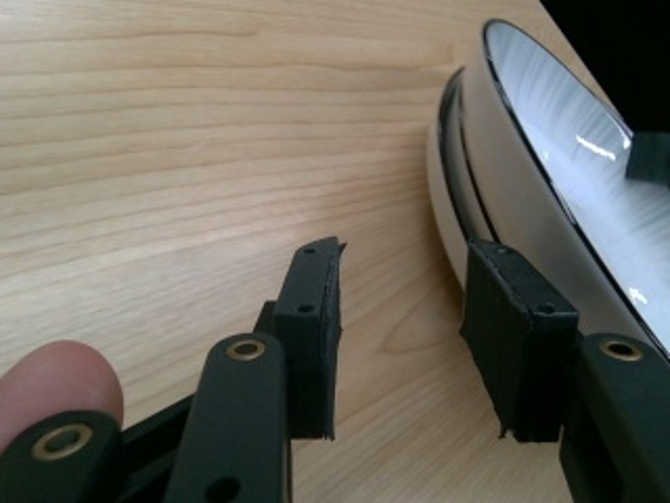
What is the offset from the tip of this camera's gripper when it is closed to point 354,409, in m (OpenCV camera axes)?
(-0.012, 0.038, 0.016)

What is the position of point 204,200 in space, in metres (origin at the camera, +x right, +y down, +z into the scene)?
(-0.038, -0.015, 0.134)

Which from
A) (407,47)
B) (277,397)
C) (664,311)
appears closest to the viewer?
(277,397)

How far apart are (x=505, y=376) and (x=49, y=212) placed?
0.353 ft

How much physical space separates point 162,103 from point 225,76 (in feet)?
0.091

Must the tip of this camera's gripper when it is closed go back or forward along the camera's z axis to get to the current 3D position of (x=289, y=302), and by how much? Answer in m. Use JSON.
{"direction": "back", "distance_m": 0.031}

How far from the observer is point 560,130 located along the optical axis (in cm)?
22.2

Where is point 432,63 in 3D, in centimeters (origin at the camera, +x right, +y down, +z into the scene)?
(5.3, -10.1, 24.1)

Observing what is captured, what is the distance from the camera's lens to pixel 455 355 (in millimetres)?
156

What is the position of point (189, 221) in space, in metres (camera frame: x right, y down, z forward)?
(-0.040, -0.008, 0.129)

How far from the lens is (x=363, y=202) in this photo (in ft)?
0.547

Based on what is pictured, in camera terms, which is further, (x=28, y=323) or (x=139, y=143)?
(x=139, y=143)

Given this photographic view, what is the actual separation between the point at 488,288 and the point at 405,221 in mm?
93

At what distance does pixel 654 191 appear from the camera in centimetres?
22.6

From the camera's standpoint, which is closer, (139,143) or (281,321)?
(281,321)

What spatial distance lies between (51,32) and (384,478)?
15.6 cm

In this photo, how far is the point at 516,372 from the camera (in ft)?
0.229

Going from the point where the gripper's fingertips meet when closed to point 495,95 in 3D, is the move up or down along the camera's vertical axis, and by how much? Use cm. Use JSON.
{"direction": "up", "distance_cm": 4.4}

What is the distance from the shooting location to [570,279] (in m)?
0.089

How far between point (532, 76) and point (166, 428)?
20.8 cm

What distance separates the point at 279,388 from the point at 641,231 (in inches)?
9.20

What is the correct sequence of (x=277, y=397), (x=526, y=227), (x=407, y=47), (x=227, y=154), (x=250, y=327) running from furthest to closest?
(x=407, y=47) → (x=227, y=154) → (x=250, y=327) → (x=526, y=227) → (x=277, y=397)

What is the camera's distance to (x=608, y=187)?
231mm

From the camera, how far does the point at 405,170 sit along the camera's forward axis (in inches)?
7.36

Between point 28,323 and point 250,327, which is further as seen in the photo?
point 250,327

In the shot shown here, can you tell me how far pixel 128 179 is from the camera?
12.5 centimetres

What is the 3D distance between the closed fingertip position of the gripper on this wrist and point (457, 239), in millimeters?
29
